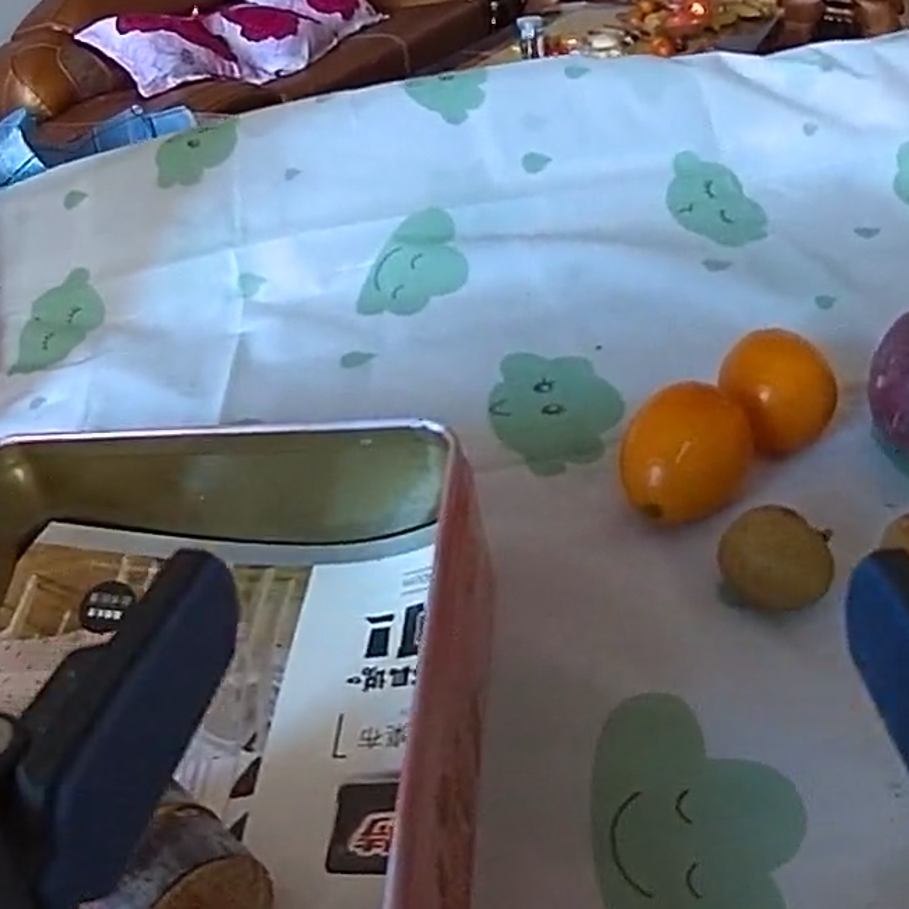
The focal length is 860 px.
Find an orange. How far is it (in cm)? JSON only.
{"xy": [689, 441], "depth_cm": 22.2}
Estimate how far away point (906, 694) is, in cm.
8.8
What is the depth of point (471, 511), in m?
0.20
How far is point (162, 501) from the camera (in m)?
0.23
